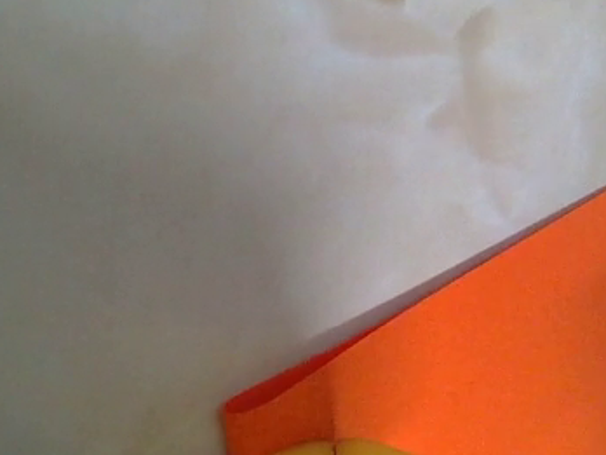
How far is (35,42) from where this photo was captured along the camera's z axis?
0.061 metres

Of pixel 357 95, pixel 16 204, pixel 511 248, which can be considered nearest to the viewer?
pixel 16 204

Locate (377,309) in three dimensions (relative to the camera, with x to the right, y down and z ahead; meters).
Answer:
(0.010, 0.011, 0.095)

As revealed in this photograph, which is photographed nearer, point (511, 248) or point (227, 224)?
point (227, 224)

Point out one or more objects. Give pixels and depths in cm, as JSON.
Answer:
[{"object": "paper", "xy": [512, 354], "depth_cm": 11.7}]

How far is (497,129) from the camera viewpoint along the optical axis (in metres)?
0.104

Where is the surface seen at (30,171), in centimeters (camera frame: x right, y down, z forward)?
(-2.5, -0.5, 6.3)

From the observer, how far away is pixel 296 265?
0.085m

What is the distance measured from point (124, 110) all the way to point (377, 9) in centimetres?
3.5

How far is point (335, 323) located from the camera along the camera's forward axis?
91 mm

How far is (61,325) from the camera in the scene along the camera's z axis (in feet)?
0.222

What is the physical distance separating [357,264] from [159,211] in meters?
0.030

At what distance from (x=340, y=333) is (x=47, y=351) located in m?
0.038

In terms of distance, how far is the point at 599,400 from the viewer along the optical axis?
140 millimetres

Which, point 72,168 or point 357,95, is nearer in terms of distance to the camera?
point 72,168

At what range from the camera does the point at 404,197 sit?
94mm

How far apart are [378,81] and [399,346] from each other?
3.8 cm

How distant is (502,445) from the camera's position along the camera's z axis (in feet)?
0.398
